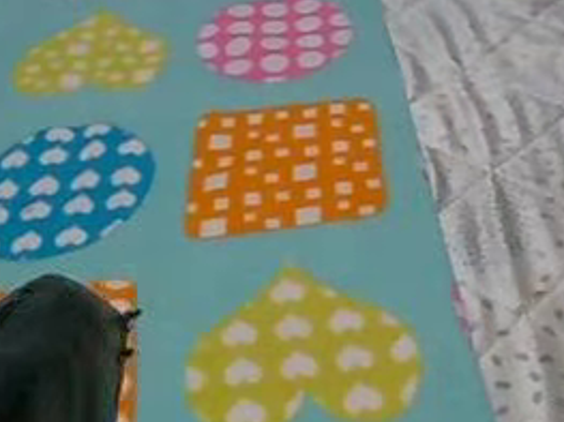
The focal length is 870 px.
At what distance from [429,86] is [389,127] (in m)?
0.060

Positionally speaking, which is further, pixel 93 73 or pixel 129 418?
pixel 93 73

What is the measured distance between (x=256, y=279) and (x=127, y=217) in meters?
0.111

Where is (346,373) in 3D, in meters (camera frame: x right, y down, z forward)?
(0.035, 0.089, 0.470)

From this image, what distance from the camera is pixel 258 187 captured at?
0.603 m

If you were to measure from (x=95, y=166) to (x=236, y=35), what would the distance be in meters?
0.189

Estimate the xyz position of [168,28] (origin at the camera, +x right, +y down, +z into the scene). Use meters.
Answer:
(-0.096, -0.154, 0.771)

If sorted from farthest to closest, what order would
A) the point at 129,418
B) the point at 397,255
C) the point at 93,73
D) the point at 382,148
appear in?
the point at 93,73
the point at 382,148
the point at 397,255
the point at 129,418

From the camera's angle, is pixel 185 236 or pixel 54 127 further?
pixel 54 127

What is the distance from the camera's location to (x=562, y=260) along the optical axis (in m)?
0.522

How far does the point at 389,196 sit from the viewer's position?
581 mm

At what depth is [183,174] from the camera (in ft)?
2.041

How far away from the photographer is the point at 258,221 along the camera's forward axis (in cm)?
57.6

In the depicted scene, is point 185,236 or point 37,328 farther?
point 185,236

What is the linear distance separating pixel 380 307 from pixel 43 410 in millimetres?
439

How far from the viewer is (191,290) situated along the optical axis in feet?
1.751

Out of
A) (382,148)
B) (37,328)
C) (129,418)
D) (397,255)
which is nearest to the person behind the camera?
(37,328)

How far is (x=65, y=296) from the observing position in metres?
0.090

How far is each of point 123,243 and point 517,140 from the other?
0.923ft

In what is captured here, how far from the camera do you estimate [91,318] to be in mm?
91

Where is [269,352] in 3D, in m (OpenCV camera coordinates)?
(-0.007, 0.080, 0.489)

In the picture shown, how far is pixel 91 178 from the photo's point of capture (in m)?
0.628

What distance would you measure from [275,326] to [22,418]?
435 millimetres
